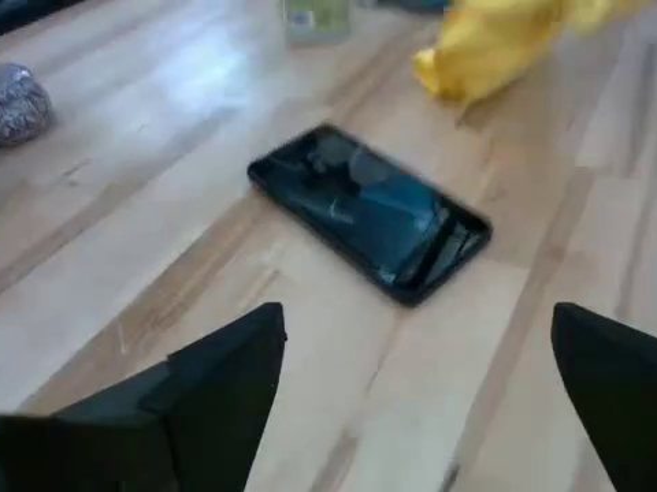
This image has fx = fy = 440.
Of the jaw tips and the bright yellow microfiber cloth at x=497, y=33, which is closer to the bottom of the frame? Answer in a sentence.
The jaw tips are nearer the bottom of the frame than the bright yellow microfiber cloth at x=497, y=33.
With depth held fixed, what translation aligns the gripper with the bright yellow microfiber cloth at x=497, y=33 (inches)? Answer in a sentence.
The lateral and vertical move bringing the gripper in line with the bright yellow microfiber cloth is 2.9 in right and 3.7 in up.
